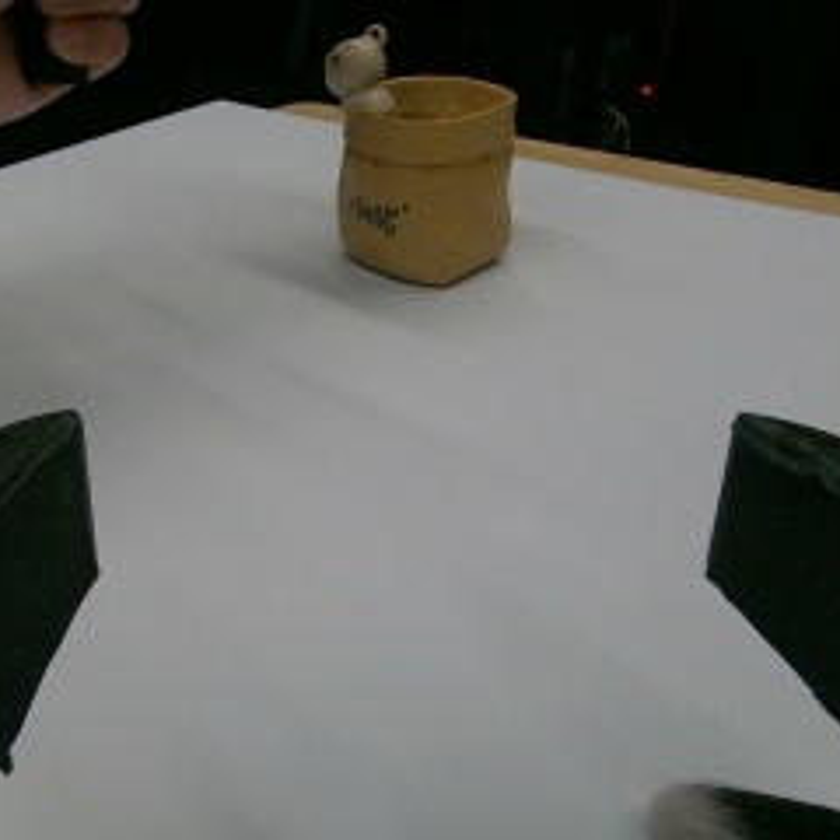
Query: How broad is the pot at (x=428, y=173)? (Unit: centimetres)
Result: About 7.7 centimetres
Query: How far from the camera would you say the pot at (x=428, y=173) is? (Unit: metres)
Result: About 0.325 metres
